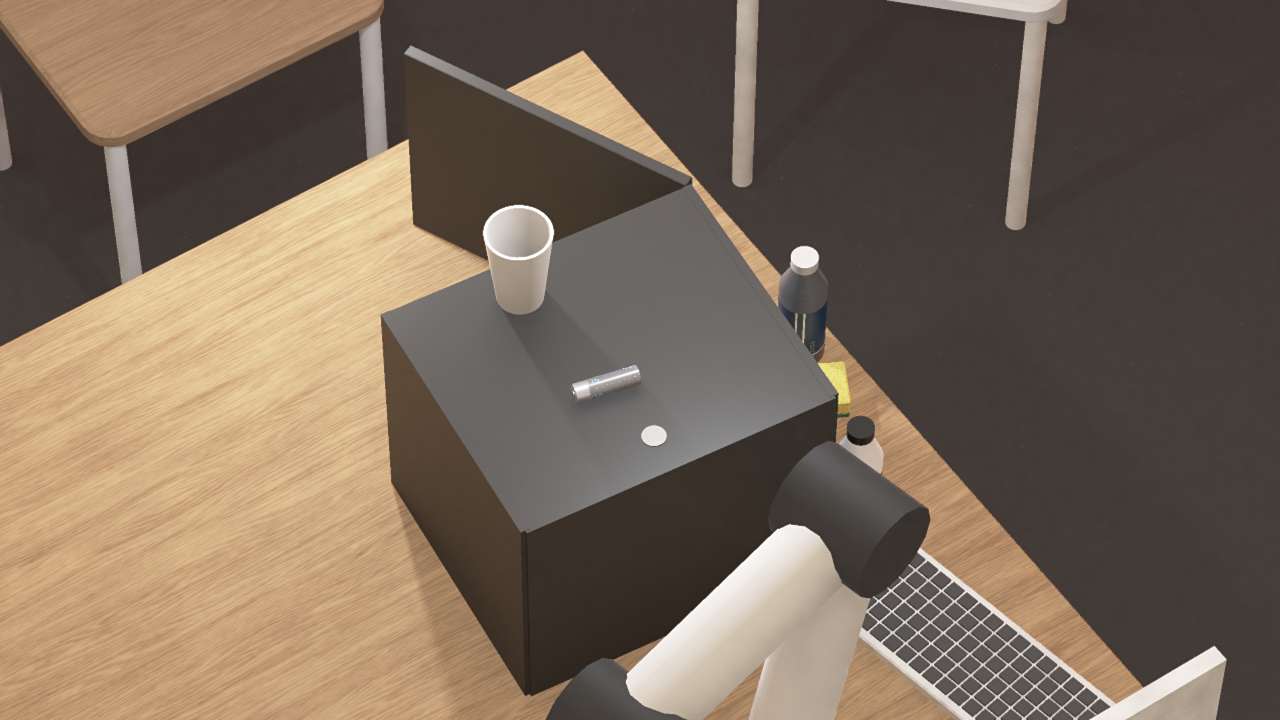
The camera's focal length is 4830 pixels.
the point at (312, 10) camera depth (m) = 6.22
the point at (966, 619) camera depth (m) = 5.13
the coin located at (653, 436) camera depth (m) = 4.92
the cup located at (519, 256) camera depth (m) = 5.02
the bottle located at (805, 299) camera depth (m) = 5.25
